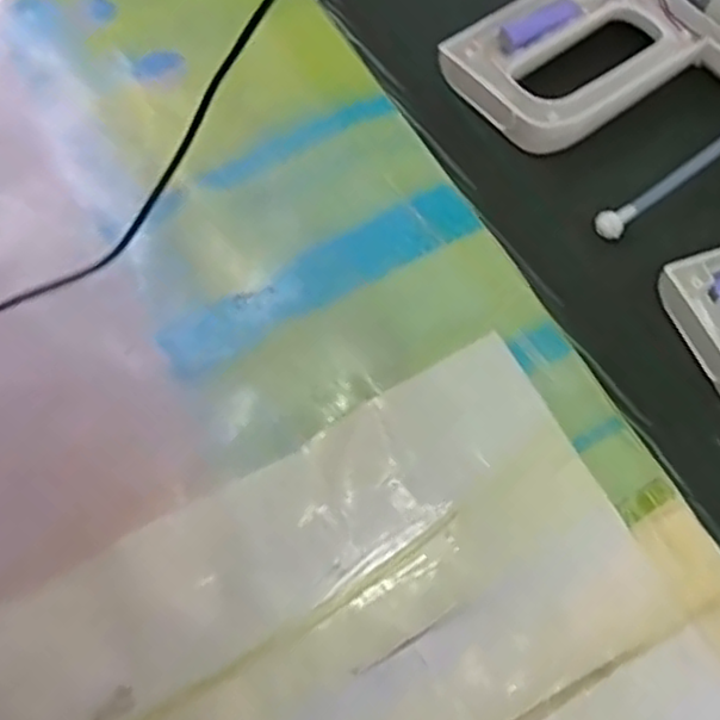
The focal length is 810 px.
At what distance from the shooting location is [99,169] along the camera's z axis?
456 millimetres

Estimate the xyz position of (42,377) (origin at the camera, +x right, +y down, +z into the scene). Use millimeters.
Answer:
(-151, 7, 395)

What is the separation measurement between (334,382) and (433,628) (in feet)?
0.381

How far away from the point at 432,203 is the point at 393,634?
20.7 cm

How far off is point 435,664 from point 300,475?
0.319 ft

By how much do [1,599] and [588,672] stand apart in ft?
0.801

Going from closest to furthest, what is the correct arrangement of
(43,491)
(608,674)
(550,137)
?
(608,674) → (43,491) → (550,137)

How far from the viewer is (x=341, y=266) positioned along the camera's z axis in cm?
40.3

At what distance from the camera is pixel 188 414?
388 mm

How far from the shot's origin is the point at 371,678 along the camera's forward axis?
1.119 ft

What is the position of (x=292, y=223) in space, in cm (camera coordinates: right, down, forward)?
(-3.4, -7.1, 41.3)

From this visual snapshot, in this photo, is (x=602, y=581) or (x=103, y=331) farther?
(x=103, y=331)

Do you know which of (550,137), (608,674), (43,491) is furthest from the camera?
(550,137)

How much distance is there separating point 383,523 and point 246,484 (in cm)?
6.5

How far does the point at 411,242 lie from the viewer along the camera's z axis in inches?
15.92

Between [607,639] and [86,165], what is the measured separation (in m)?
0.359

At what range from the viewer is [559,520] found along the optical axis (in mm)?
351

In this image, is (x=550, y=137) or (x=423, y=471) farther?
(x=550, y=137)

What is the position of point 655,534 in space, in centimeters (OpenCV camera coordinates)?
(12.9, 7.6, 35.6)

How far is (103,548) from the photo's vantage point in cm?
36.5

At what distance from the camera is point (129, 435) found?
386mm

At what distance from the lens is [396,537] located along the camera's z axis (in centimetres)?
35.8

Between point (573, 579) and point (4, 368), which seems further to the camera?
point (4, 368)
